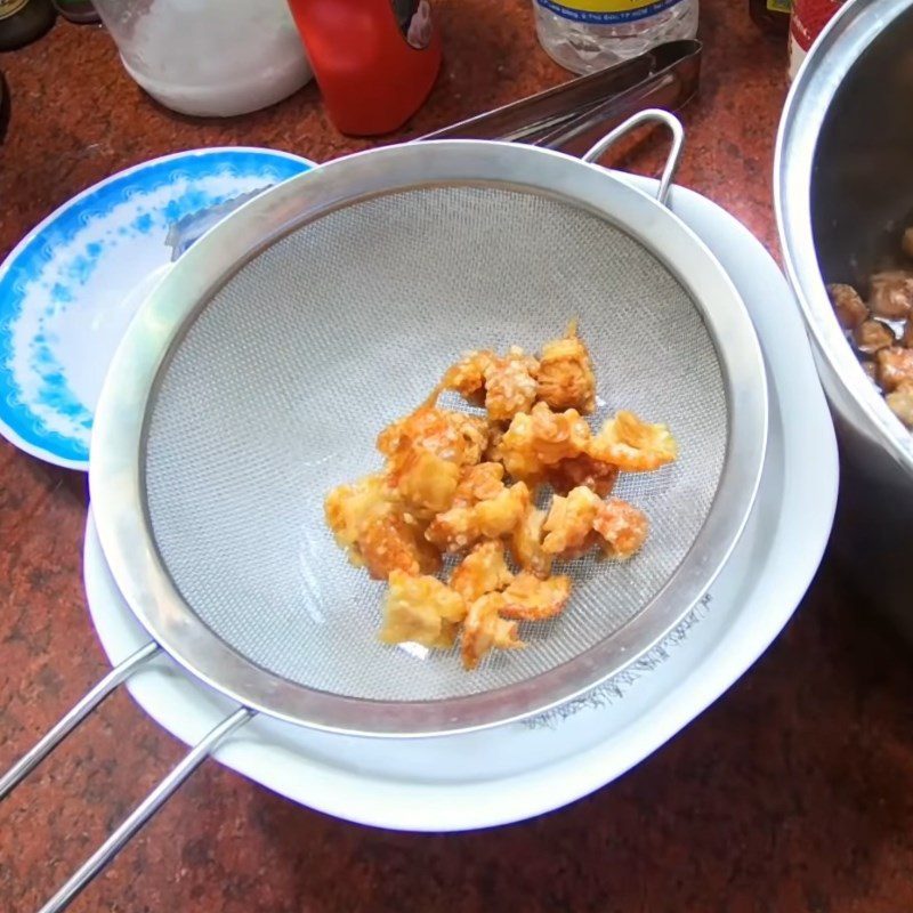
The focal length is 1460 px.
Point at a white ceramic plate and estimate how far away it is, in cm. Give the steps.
Pixel: (609, 709)
Endpoints: (284, 794), (832, 458)
Size in the image = sqrt((832 - 284)^2 + (794 - 458)^2) = 643 px
True size: about 19.9 cm
Depth = focal length * true size / size in the image = 1460 * 19.9 / 643 = 45.2 cm
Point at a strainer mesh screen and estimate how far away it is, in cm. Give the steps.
Pixel: (365, 373)
Endpoints: (160, 542), (680, 287)
Size in the image = sqrt((680 - 160)^2 + (542 - 287)^2) = 579 px
True size: about 21.0 cm
Depth = focal length * true size / size in the image = 1460 * 21.0 / 579 = 53.0 cm
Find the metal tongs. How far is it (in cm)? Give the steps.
Pixel: (540, 118)
Endpoints: (166, 241), (700, 67)
Size in the image = sqrt((700 - 166)^2 + (241 - 67)^2) = 562 px
True size: about 21.7 cm
Depth = focal length * true size / size in the image = 1460 * 21.7 / 562 = 56.4 cm
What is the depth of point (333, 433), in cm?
55.1
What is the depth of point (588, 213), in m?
0.511
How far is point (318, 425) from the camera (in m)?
0.550
